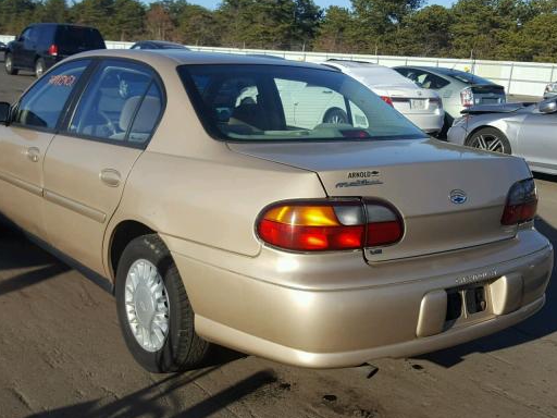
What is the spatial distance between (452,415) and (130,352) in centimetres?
167

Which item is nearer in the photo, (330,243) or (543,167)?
(330,243)

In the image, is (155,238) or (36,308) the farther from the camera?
(36,308)

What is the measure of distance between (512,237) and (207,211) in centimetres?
152

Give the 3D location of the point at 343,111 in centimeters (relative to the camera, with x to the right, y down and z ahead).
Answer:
(38, -57, 396)

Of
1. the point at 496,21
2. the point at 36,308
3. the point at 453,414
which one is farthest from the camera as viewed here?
the point at 496,21

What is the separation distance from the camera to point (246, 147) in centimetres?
318

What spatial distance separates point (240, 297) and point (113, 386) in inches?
36.3

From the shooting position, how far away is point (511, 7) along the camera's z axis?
6289 cm

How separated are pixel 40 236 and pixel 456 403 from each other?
2.76 metres

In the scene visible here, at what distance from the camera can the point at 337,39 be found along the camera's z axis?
6795 centimetres

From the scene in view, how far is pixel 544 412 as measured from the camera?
10.7 feet

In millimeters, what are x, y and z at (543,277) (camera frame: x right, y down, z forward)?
(1318, 338, 3409)

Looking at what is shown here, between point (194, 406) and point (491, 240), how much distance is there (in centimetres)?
159

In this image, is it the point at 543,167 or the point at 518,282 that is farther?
the point at 543,167

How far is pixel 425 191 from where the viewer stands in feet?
9.62

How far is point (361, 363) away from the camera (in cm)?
281

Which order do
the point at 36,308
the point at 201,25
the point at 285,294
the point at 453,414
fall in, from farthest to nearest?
the point at 201,25
the point at 36,308
the point at 453,414
the point at 285,294

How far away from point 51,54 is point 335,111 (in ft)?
61.6

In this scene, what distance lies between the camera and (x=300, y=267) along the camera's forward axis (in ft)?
8.83

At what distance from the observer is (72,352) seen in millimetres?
3625

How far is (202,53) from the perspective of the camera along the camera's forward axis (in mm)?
4150

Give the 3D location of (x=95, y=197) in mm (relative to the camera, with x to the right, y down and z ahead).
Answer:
(-996, -62, 3626)
